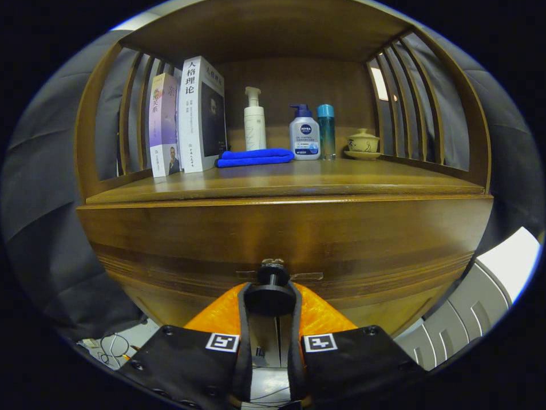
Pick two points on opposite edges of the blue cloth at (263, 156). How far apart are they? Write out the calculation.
True span ≈ 13.2 cm
Opposite edges: (217, 160), (293, 154)
Span in pixels = √((293 − 217)² + (160 − 154)²) = 76 px
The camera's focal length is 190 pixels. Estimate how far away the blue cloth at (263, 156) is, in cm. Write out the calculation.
Distance = focal length × true span ÷ span in pixels = 190 × 13.2 ÷ 76 = 33.0 cm
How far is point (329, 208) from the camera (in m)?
0.141
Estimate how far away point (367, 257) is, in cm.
15.5
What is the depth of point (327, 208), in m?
0.141
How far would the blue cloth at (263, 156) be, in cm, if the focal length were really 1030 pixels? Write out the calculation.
Distance = focal length × true span ÷ span in pixels = 1030 × 13.2 ÷ 76 = 178.9 cm
